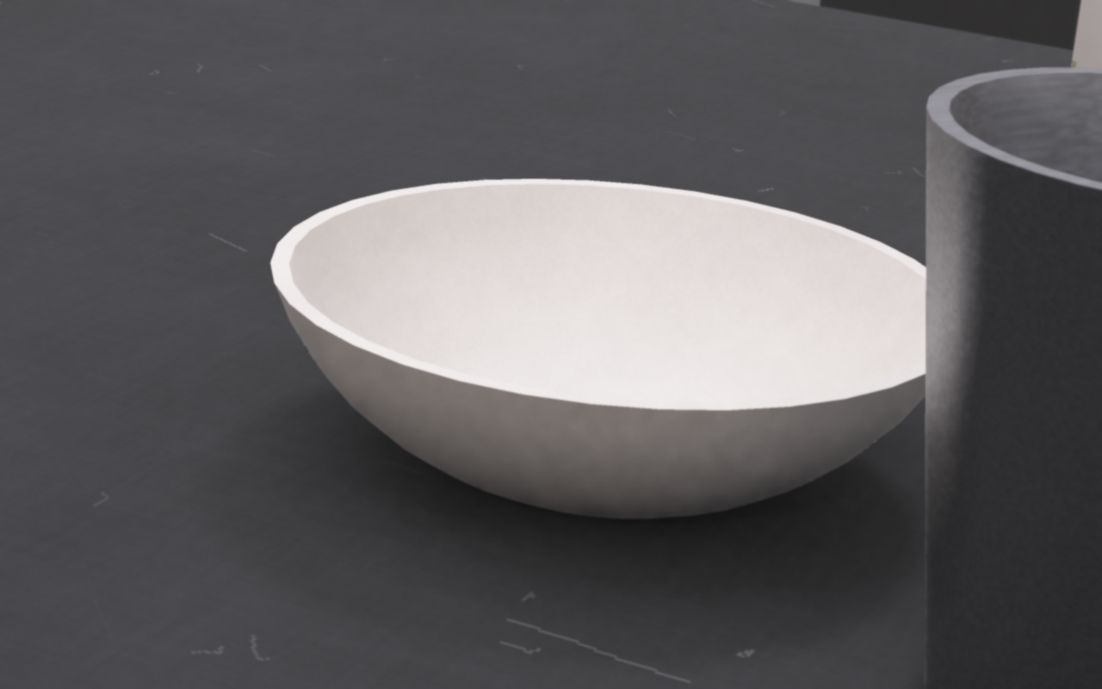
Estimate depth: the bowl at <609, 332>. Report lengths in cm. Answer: 47.3
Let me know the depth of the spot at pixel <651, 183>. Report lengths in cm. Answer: 59.9
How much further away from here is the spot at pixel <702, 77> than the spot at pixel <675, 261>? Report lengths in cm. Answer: 22.0
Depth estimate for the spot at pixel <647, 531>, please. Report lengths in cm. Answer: 41.2
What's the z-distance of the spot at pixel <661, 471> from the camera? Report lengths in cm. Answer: 38.6
